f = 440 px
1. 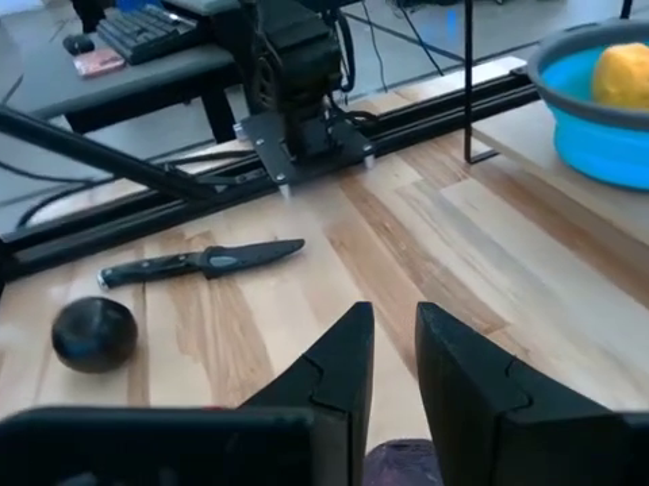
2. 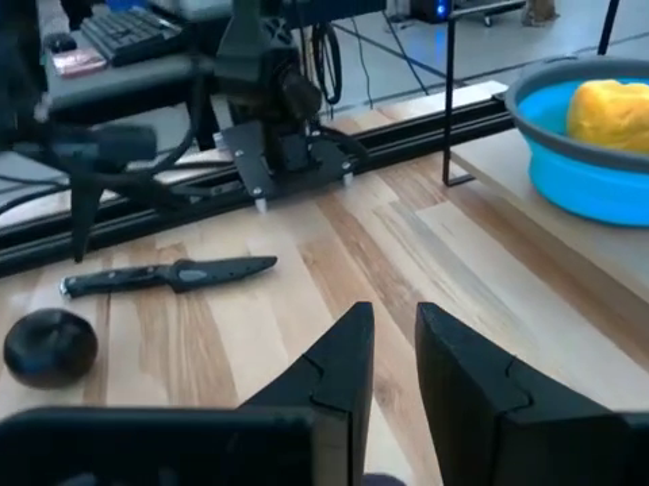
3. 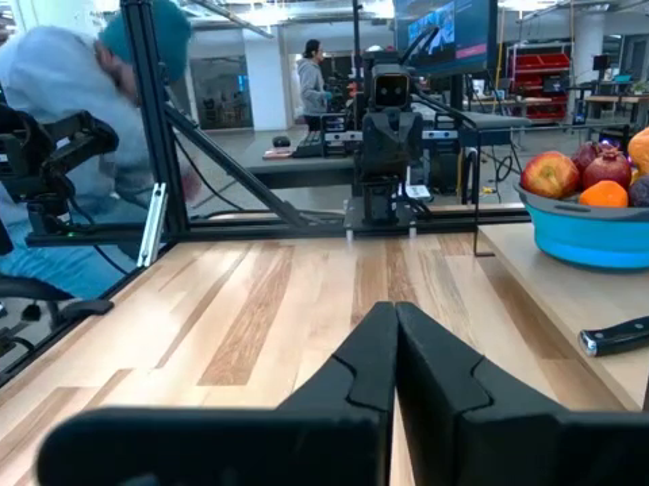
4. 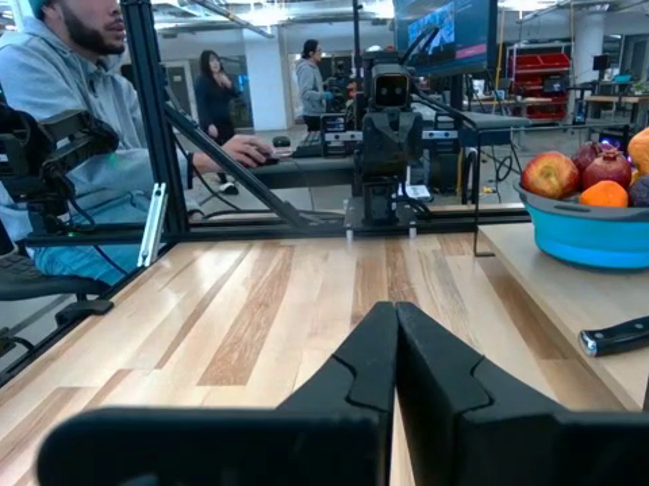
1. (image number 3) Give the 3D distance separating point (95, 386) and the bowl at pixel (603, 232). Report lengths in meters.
0.510
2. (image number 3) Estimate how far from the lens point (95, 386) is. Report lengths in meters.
0.407
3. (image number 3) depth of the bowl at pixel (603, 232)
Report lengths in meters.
0.427
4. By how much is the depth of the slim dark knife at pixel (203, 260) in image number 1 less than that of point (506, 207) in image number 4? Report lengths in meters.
0.357
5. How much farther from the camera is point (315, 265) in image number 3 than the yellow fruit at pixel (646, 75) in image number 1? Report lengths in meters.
0.317
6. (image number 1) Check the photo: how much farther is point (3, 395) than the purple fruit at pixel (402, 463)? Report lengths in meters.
0.150
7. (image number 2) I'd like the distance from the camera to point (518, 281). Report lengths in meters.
0.361
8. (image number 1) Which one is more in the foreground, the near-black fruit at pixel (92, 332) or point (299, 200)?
near-black fruit at pixel (92, 332)
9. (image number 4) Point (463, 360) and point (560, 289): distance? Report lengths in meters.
0.411
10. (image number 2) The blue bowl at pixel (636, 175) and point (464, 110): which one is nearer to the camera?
blue bowl at pixel (636, 175)
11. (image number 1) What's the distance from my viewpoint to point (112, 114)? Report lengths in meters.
0.753
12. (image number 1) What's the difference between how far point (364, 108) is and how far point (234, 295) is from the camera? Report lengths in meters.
0.255
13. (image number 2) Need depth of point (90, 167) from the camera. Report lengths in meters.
0.288
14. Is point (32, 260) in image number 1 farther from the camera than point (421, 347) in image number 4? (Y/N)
Y
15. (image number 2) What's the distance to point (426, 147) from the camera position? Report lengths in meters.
0.551
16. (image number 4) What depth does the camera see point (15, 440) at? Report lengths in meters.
0.349
